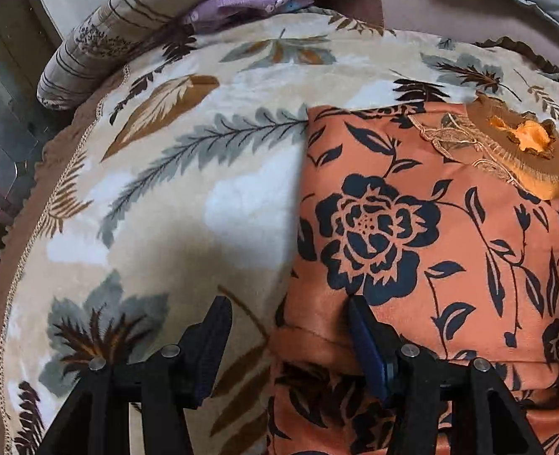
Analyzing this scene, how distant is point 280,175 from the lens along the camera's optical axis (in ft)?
0.62

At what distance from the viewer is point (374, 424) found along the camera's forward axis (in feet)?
0.26

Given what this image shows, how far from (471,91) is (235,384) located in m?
0.37

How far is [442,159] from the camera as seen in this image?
154 millimetres

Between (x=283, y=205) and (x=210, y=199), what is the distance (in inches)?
2.19

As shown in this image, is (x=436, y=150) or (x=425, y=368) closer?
(x=425, y=368)

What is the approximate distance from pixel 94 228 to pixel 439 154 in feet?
1.03

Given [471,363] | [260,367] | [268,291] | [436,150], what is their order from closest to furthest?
[471,363], [260,367], [268,291], [436,150]

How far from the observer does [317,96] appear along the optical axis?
9.10 inches

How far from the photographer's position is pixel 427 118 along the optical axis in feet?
0.63

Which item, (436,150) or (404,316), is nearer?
(404,316)

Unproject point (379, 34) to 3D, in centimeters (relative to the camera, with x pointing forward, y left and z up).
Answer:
(29.7, -15.4, 30.7)

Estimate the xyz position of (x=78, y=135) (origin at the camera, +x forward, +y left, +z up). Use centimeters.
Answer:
(30.5, 33.1, 15.3)

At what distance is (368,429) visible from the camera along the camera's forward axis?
0.259 ft

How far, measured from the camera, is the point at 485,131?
0.567 feet

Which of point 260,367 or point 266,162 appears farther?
point 266,162

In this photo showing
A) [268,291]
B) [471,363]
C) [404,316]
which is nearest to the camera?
[471,363]

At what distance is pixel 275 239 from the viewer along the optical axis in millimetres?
163

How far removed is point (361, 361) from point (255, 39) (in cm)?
41.3

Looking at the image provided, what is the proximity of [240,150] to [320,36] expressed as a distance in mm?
257

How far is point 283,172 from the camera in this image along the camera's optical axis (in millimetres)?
189

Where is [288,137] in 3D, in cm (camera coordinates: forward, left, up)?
(20.7, -0.7, 7.6)

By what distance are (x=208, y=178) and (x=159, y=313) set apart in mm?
108
